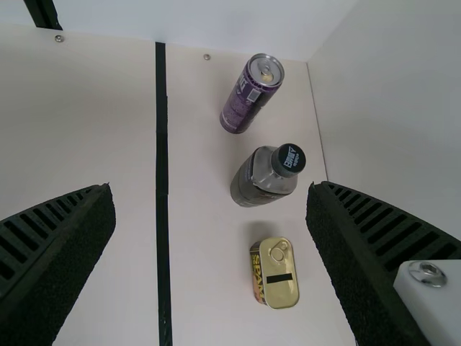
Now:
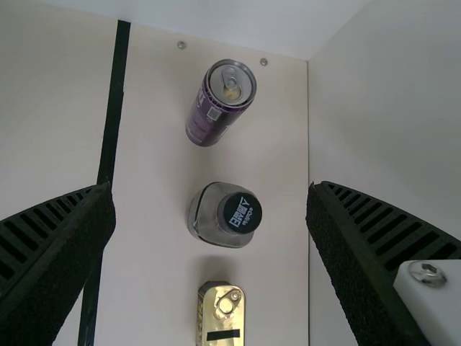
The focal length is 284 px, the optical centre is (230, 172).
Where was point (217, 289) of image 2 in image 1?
[268, 241]
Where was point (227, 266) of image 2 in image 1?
[270, 228]
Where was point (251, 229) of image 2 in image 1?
[298, 169]
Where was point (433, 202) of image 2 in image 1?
[429, 135]
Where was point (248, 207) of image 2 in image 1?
[295, 153]
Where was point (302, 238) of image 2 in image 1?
hidden
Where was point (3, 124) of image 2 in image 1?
[77, 127]
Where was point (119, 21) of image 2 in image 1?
[156, 43]
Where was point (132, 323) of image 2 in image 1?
[200, 281]
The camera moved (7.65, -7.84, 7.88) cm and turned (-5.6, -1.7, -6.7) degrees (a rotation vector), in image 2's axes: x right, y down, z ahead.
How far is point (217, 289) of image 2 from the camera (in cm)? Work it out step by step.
Match in image 1: (268, 241)
Lens distortion: small
Without the rotation = (268, 241) rotated by (5.6, 1.7, 6.7) degrees = (269, 217)
Parallax in y = 217 - 289 = -72 px
Pixels from centre = 217 - 172 = 45 px
Depth = (focal length * move down - pixels from centre * move ahead) / parallax = (284 * (-7.84) - 45 * 7.88) / (-72) = (-2226.56 - 354.6) / (-72) = -2581.16 / (-72) = 35.8 cm
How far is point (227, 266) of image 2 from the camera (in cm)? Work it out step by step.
Match in image 1: (270, 228)
Lens distortion: small
Without the rotation = (270, 228) rotated by (5.6, 1.7, 6.7) degrees = (273, 205)
Parallax in y = 205 - 266 = -61 px
Pixels from centre = 205 - 172 = 33 px
Depth = (focal length * move down - pixels from centre * move ahead) / parallax = (284 * (-7.84) - 33 * 7.88) / (-61) = (-2226.56 - 260.04) / (-61) = -2486.6 / (-61) = 40.8 cm
